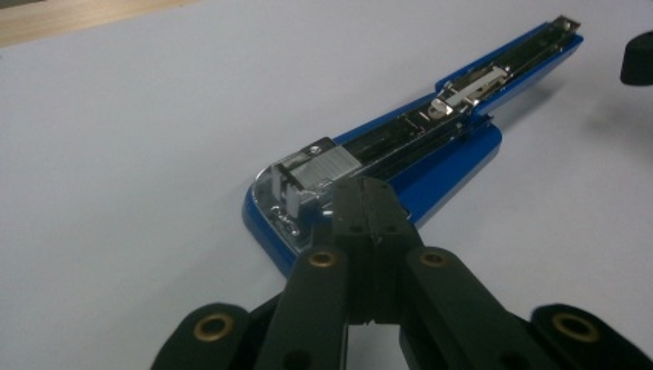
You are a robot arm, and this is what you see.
Which is at a greater distance from the camera, the spot at (515, 73) or the spot at (419, 130)? Answer: spot at (515, 73)
Which is at a greater distance from the camera, the spot at (194, 79) or the hinge located at (441, 107)? Answer: spot at (194, 79)
Which is at a greater distance from the camera, the spot at (46, 142) or the spot at (395, 26)? Answer: spot at (395, 26)
If I'm looking through this camera, how far away is the spot at (450, 145), in inches? A rough figure will do. Answer: 6
Tell me the distance between the spot at (107, 207) and the hinge located at (441, 107). Report lengths in inches. A rough figure will do. Answer: 6
